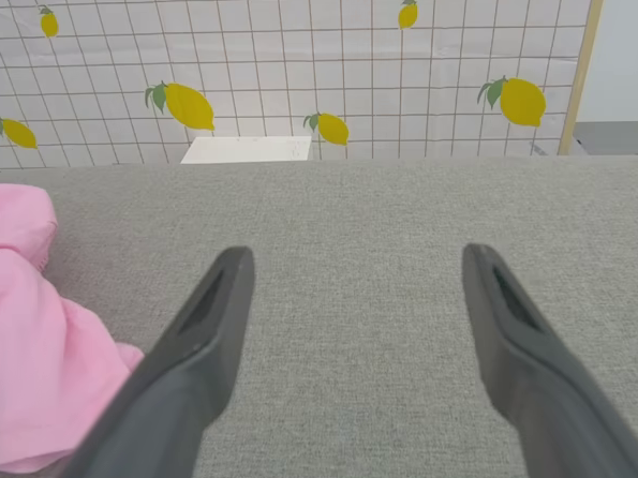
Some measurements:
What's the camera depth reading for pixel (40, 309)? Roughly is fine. roughly 0.24 m
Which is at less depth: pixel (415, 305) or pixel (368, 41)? pixel (415, 305)
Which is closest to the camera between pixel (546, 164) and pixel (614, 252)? pixel (614, 252)
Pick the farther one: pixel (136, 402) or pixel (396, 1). pixel (396, 1)
